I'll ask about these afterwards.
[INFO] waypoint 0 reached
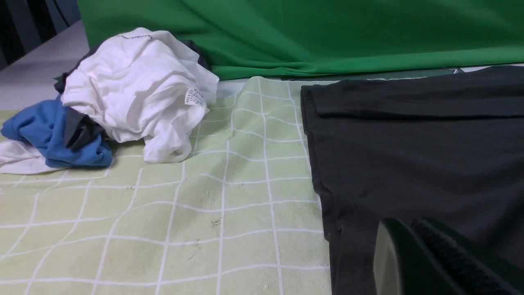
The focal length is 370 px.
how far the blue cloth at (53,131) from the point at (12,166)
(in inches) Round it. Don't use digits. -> three inches
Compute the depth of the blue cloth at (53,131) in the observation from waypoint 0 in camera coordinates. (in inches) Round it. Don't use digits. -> seventeen inches
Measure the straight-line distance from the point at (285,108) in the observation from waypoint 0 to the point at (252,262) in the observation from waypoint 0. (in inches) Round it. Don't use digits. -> eleven inches
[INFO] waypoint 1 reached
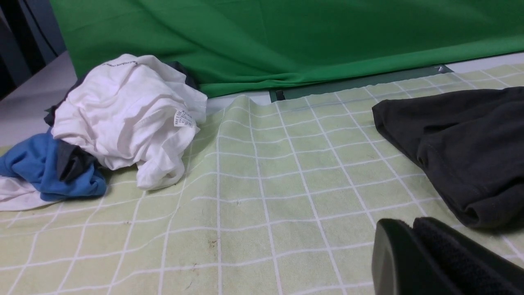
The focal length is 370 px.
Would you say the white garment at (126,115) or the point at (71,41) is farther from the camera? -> the point at (71,41)
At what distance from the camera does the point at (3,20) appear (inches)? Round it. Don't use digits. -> forty-three inches
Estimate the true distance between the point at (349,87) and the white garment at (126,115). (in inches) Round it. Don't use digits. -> fourteen inches
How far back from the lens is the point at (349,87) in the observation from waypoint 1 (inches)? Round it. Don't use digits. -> twenty-four inches
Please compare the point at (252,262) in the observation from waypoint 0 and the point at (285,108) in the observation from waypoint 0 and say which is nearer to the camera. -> the point at (252,262) in the observation from waypoint 0
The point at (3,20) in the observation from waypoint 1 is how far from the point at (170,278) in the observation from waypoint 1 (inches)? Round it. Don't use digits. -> forty-five inches
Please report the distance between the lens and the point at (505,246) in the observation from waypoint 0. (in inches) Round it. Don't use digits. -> twelve inches
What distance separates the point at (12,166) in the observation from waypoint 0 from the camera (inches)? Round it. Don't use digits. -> seventeen inches
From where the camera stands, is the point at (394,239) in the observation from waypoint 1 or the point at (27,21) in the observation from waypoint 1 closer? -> the point at (394,239) in the observation from waypoint 1
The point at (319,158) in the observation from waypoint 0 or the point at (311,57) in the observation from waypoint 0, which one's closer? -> the point at (319,158) in the observation from waypoint 0
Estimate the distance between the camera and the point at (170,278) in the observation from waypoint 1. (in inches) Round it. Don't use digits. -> twelve inches
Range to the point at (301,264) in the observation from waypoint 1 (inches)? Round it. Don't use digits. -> twelve inches
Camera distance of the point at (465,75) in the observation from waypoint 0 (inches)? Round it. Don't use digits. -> twenty-three inches
